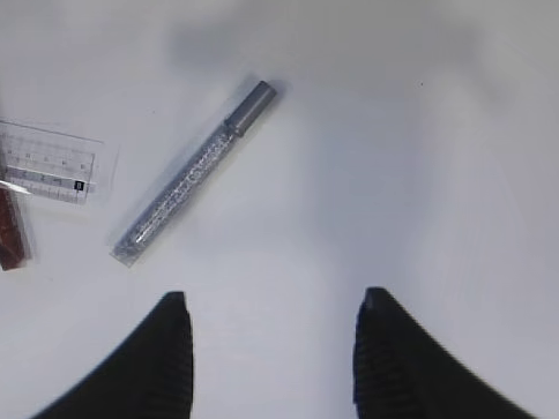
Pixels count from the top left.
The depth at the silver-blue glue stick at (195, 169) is 312 millimeters.
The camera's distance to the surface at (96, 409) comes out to 77 millimeters.
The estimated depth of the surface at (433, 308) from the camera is 329 millimeters.
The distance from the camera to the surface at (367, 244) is 326 millimeters.
